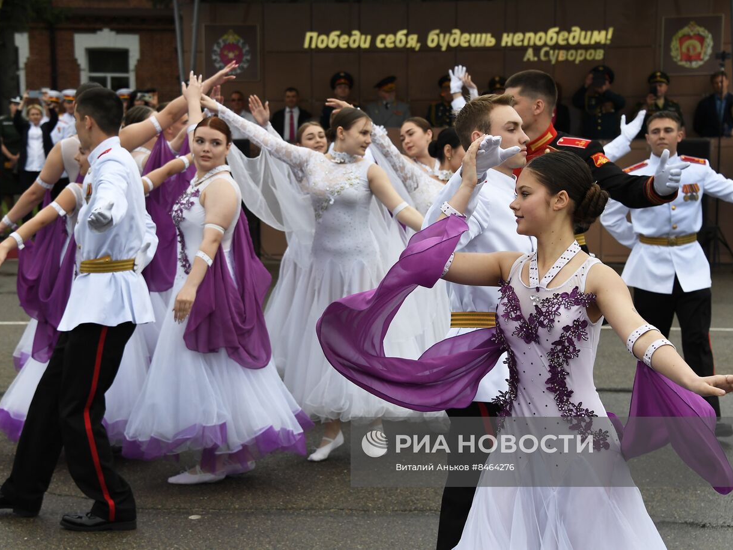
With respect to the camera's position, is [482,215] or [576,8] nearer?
[482,215]

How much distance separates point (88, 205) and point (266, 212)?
2.20 meters

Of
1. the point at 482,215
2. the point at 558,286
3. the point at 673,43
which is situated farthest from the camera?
the point at 673,43

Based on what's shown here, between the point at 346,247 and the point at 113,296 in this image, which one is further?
the point at 346,247

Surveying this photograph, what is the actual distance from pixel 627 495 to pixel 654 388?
0.37 meters

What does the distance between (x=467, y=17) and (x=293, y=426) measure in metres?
13.0

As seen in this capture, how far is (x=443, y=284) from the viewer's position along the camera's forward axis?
723 cm

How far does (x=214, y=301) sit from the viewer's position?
5.70 metres

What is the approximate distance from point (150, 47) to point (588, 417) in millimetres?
30356

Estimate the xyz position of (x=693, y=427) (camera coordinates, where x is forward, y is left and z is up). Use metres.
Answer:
(3.26, -1.02, -0.47)

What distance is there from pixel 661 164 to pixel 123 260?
2.79 meters

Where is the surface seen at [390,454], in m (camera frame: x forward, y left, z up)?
(6.46, -0.15, -1.11)

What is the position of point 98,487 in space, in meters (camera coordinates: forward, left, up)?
(4.92, 1.27, -1.00)

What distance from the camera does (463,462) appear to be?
13.4 feet

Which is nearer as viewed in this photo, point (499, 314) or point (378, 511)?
point (499, 314)

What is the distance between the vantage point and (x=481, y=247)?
4.29 m

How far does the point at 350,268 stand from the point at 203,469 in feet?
5.55

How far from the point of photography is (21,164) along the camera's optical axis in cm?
1690

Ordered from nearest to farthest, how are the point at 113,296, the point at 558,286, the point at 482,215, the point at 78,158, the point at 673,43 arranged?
the point at 558,286 < the point at 482,215 < the point at 113,296 < the point at 78,158 < the point at 673,43

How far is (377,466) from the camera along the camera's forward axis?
617 centimetres

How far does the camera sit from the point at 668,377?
10.4ft

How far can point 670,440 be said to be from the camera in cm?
337

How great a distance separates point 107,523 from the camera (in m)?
4.93
